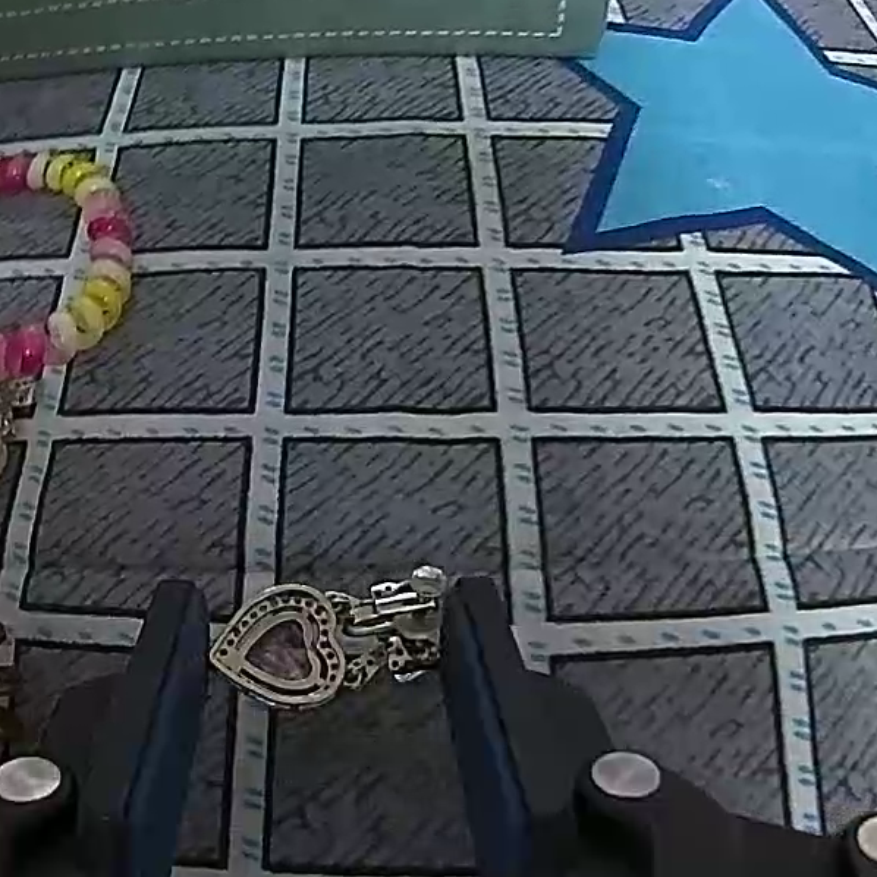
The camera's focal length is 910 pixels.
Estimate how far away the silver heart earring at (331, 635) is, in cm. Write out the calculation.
Real size ≈ 1.6 cm
Edge pixels: (325, 588), (340, 694)
Apparent size = √((340 − 325)² + (694 − 588)²) = 107 px
Depth = focal length × real size / apparent size = 910 × 1.6 / 107 = 13.6 cm
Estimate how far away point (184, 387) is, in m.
0.165
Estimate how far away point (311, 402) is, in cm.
16.1
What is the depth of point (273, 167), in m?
0.196
